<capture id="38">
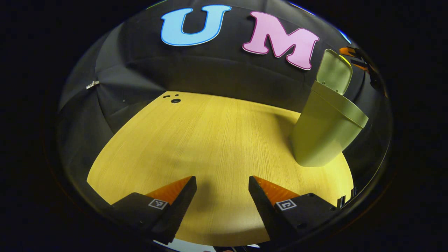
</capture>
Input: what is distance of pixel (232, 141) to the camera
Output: 38.7 centimeters
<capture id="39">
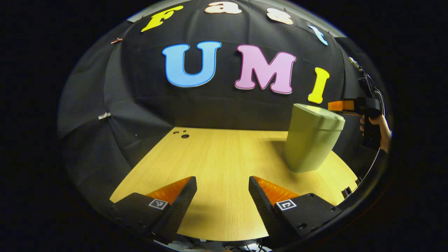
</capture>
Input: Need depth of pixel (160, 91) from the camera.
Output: 60.7 centimeters
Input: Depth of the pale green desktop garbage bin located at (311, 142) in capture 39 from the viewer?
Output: 30.8 centimeters
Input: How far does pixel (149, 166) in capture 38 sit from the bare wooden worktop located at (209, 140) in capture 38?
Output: 22.1 centimeters
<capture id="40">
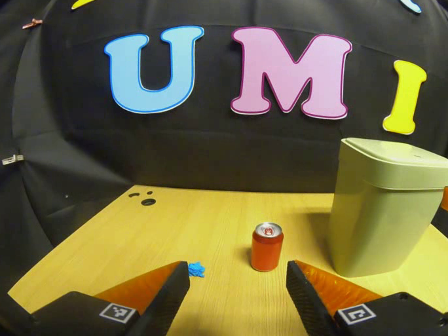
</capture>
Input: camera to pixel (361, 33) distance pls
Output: 41.8 centimeters
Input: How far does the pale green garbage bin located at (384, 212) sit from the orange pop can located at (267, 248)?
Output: 22.3 centimeters
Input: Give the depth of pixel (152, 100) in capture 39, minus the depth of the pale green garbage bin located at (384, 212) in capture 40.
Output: 40.1 centimeters
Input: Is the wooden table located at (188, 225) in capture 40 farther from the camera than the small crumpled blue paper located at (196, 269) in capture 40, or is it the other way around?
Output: the wooden table
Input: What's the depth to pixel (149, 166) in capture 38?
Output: 25.1 centimeters
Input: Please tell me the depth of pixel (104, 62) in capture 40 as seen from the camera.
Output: 57.0 centimeters
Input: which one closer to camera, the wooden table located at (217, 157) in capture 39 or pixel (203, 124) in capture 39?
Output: the wooden table located at (217, 157) in capture 39
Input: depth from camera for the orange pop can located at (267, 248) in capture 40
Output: 36.7 centimeters
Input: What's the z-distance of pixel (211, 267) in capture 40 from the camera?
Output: 41.9 centimeters
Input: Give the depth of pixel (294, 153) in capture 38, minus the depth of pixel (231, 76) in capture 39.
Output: -21.1 centimeters
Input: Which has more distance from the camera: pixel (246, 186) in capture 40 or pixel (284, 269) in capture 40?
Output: pixel (246, 186) in capture 40
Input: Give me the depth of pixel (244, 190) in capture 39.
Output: 33.6 centimeters
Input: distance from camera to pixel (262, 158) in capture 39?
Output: 51.2 centimeters
